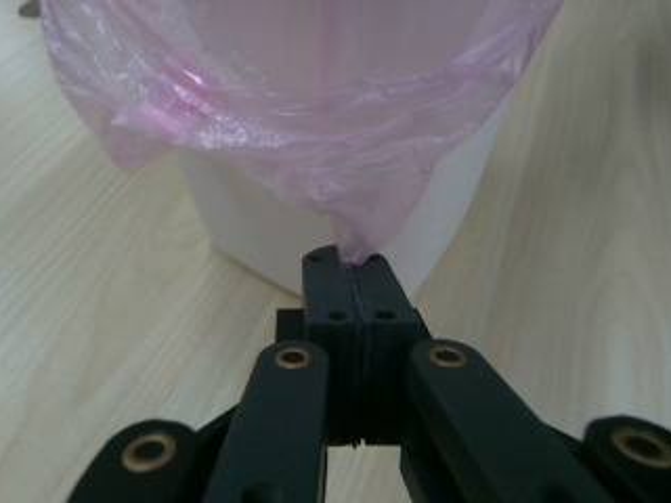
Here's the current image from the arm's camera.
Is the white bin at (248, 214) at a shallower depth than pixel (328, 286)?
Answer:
no
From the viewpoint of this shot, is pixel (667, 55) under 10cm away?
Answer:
no
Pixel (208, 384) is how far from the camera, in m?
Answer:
0.171m
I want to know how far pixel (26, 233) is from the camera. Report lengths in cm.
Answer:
21.9cm
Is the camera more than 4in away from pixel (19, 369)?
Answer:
yes
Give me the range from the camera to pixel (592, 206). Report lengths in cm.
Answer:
22.3cm
